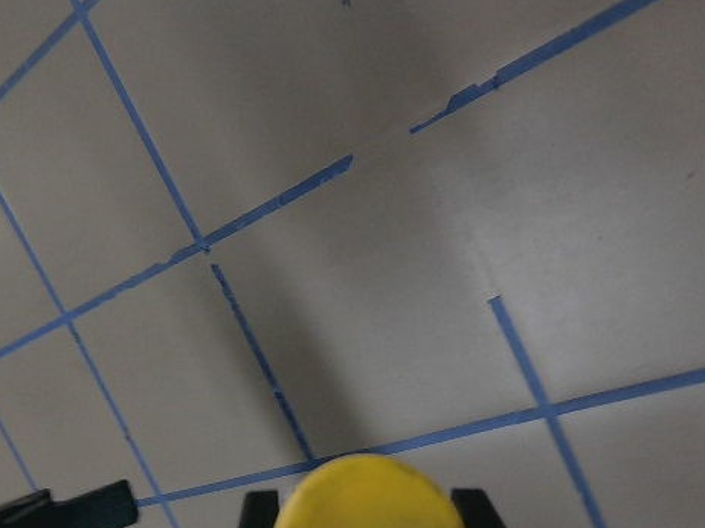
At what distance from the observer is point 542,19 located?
466 millimetres

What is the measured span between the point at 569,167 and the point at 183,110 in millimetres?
331

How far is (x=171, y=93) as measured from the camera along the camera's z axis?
62.2cm

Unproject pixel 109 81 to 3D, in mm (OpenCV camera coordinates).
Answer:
(-226, -169, 651)

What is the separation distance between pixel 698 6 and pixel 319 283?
33.9 cm

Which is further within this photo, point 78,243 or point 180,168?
point 78,243

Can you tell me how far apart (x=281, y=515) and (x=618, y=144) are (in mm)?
400

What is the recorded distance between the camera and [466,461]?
0.602 m

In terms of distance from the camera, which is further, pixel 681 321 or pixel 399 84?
pixel 399 84

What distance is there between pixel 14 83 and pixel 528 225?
1.749ft

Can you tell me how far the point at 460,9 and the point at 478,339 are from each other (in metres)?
0.244

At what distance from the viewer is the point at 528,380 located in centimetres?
55.2

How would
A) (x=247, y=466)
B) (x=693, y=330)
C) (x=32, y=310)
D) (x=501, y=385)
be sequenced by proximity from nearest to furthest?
(x=693, y=330), (x=501, y=385), (x=247, y=466), (x=32, y=310)

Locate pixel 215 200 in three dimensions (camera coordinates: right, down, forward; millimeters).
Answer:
(-124, -57, 638)

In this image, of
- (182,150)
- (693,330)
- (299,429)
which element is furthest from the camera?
(299,429)

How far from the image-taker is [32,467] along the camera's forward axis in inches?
36.47

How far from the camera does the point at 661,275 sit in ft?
1.586

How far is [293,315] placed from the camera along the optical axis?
63.8 cm

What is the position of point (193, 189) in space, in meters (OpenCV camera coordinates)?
(-0.147, -0.068, 0.647)

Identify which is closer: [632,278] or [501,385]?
[632,278]

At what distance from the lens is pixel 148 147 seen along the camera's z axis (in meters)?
0.654

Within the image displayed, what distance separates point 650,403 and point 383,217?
236 millimetres

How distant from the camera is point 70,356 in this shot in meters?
0.812
